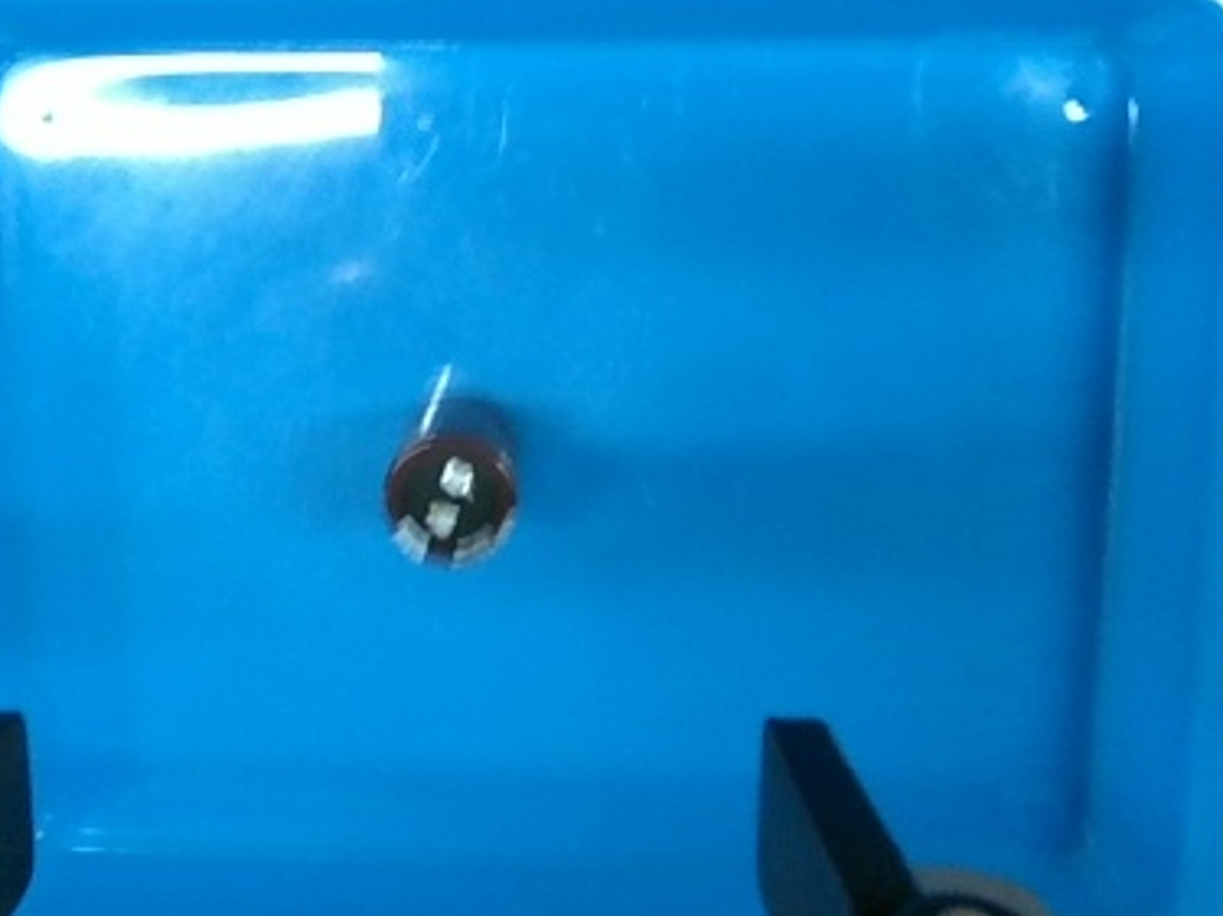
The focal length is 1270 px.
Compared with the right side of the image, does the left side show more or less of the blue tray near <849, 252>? less
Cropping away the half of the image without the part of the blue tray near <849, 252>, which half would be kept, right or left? right
